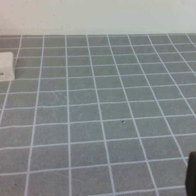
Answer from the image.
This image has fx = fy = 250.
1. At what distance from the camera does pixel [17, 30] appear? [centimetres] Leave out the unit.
66.0
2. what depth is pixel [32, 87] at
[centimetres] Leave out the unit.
49.2
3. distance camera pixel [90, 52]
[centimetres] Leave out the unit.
60.7
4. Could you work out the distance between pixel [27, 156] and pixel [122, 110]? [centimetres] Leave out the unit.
17.9
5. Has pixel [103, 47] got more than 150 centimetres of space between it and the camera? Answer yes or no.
no
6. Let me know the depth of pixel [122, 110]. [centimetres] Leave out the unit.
44.9
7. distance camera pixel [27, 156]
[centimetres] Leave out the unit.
36.5
